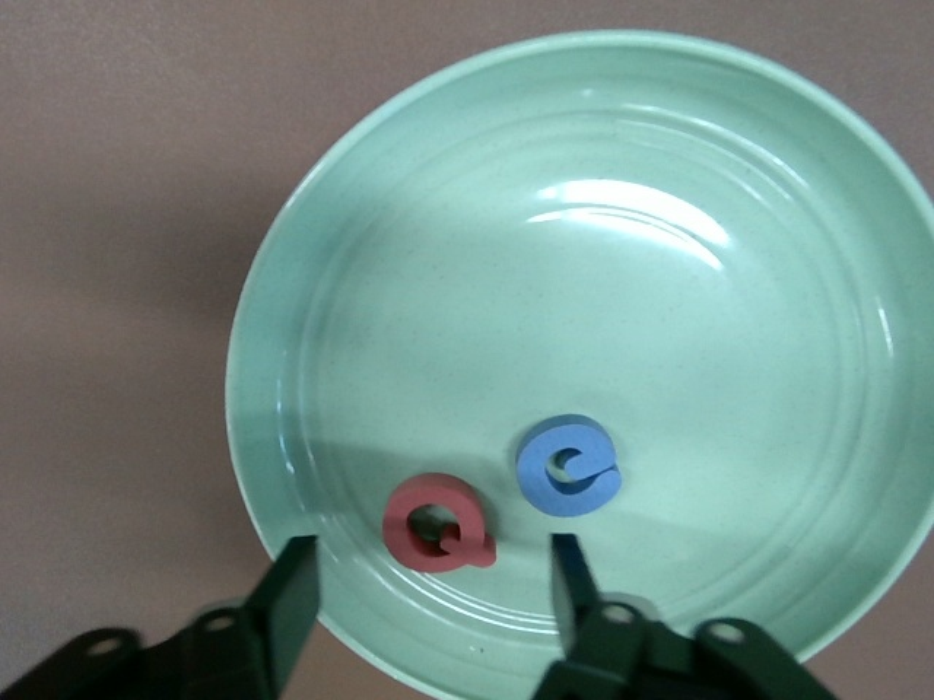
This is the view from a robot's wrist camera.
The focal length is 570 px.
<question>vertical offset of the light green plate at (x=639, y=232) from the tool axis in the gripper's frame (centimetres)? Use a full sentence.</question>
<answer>The up/down move of the end effector in its own frame that lines it up with the light green plate at (x=639, y=232) is 9.4 cm up.</answer>
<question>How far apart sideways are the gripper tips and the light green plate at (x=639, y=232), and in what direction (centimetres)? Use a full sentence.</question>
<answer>I need to move sideways to line up with the light green plate at (x=639, y=232), and the move is 5.9 cm to the right.</answer>
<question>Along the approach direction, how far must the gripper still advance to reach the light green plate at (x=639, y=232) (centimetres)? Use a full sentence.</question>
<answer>Counting only the direction the gripper points, the light green plate at (x=639, y=232) is ahead of the jaw tips by 0.6 cm.</answer>
